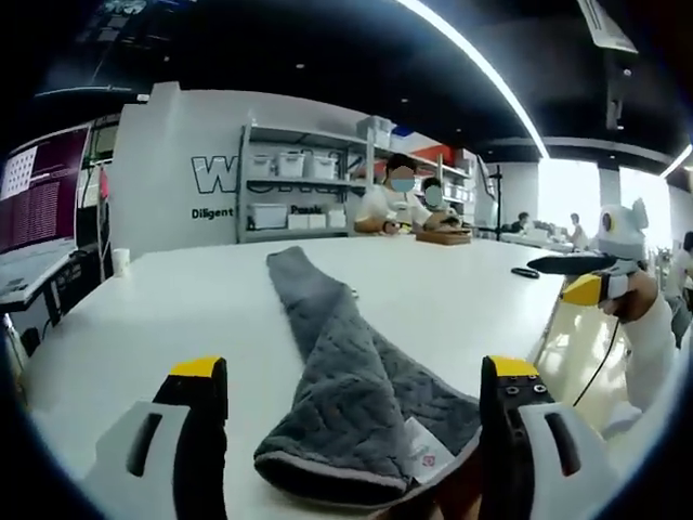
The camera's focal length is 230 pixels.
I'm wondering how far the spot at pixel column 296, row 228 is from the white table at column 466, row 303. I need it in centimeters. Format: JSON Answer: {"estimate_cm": 229.7}
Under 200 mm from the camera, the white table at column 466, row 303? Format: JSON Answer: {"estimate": false}
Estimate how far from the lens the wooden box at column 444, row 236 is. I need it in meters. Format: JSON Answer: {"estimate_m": 1.268}
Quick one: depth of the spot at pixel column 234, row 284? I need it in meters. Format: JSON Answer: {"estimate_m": 0.488}
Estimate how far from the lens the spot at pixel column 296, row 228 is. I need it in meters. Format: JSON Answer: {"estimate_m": 2.506}
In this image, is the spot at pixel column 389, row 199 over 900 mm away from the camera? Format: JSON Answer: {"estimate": true}
